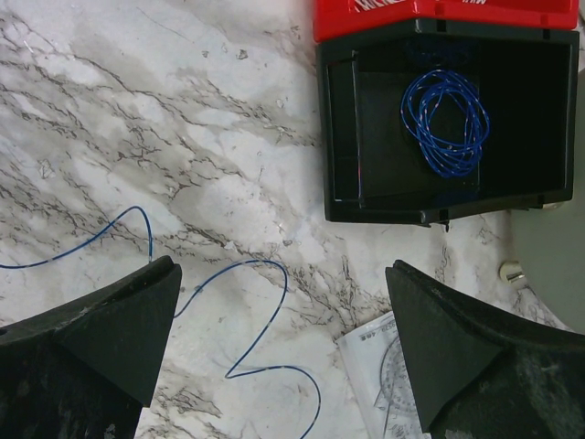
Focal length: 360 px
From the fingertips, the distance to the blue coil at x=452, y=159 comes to 22.1 centimetres.
